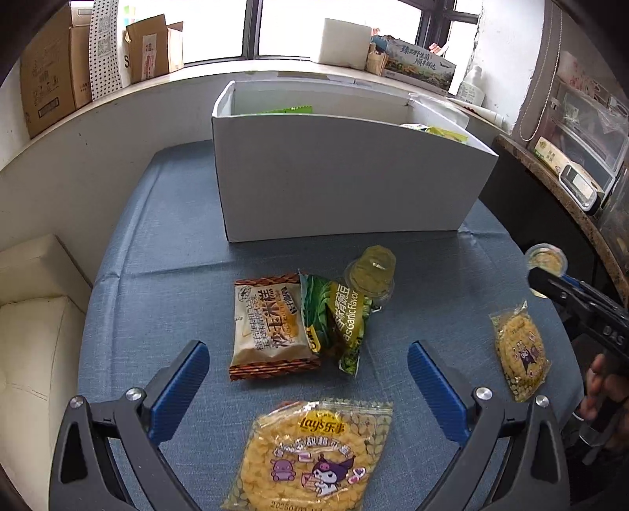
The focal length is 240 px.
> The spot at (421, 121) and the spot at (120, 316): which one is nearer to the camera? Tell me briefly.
It's the spot at (120, 316).
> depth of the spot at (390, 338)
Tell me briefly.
Approximately 179 millimeters.
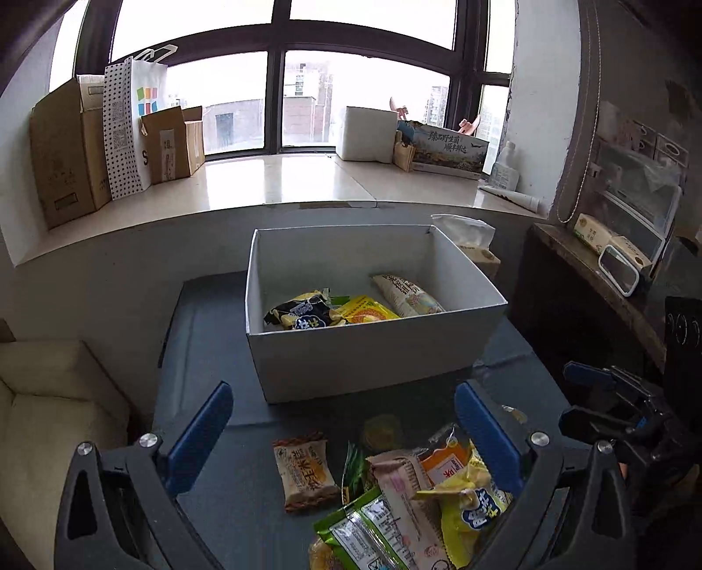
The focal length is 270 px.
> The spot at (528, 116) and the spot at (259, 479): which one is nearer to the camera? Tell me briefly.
It's the spot at (259, 479).
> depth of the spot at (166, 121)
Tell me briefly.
Approximately 459 millimeters.
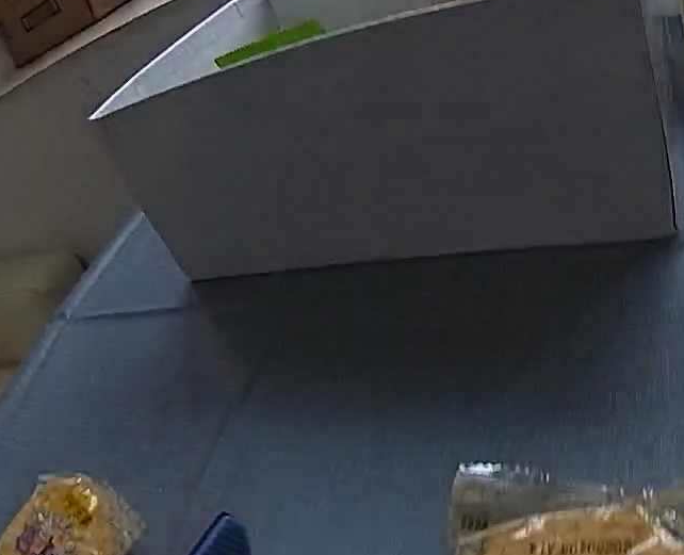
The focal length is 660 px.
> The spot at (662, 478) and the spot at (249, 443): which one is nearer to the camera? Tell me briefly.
It's the spot at (662, 478).
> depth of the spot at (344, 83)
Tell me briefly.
Approximately 268 millimeters.
